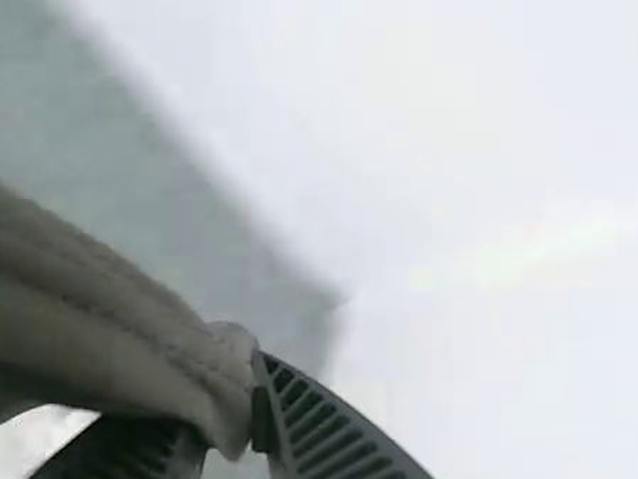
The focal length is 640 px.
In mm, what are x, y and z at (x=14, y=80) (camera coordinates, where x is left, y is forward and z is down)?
(212, 440, -111)

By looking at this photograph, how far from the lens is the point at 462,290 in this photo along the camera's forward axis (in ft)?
2.124

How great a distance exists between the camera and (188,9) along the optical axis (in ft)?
1.614

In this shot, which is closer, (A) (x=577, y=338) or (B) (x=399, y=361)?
(A) (x=577, y=338)

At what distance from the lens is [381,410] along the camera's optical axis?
61.8 centimetres

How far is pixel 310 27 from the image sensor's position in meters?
0.493

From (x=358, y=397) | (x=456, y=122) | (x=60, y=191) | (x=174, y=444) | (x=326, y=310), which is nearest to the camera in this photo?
(x=174, y=444)

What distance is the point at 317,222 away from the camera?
2.151ft

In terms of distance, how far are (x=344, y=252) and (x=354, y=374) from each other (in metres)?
0.128

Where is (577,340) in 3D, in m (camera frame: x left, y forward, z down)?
(-0.216, 0.548, 0.084)

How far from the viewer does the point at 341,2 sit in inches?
18.70

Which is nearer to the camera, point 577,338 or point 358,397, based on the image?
point 577,338

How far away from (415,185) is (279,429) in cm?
51.1

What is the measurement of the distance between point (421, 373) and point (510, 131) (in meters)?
0.239

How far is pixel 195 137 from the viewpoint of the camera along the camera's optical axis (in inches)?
23.11

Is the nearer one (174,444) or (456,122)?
(174,444)

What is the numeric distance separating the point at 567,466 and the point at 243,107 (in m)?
0.388

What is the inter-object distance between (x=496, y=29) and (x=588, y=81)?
82mm

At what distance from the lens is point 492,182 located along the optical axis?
58.2 centimetres

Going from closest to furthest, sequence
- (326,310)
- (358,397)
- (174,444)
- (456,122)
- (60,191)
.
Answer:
1. (174,444)
2. (60,191)
3. (456,122)
4. (358,397)
5. (326,310)

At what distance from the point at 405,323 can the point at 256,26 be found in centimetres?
33.4

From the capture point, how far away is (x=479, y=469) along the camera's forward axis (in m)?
0.531

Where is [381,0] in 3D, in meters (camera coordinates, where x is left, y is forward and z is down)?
(-0.045, 0.470, -0.173)
